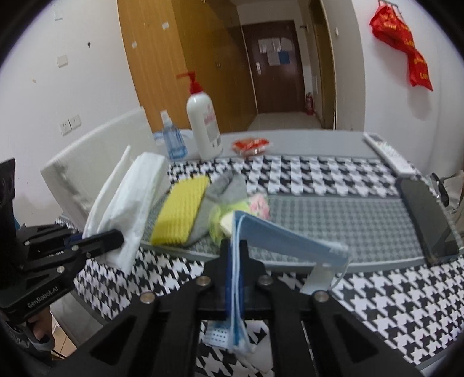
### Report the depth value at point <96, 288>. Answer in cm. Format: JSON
{"value_cm": 16.8}

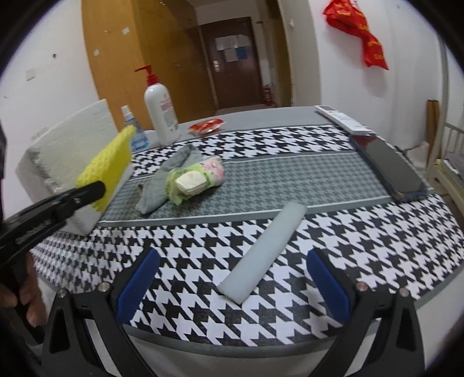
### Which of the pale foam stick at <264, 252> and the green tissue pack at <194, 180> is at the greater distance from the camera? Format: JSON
{"value": "green tissue pack"}

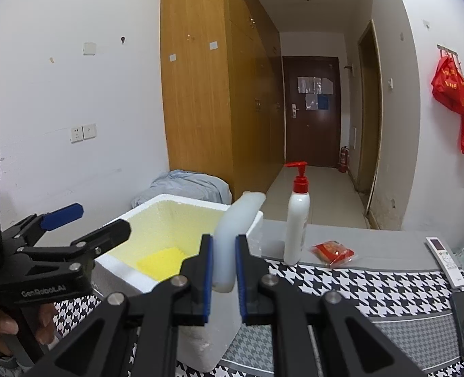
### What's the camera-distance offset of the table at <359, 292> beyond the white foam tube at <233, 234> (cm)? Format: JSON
{"value_cm": 16.1}

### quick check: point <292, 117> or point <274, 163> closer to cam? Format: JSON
{"value": "point <274, 163>"}

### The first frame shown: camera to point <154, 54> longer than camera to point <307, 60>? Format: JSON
{"value": false}

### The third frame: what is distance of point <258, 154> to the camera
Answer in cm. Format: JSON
{"value_cm": 213.7}

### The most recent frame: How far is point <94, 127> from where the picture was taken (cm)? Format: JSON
{"value_cm": 100.2}

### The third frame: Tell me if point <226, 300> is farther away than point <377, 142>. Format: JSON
{"value": false}

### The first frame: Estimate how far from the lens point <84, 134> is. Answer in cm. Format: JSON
{"value_cm": 94.7}

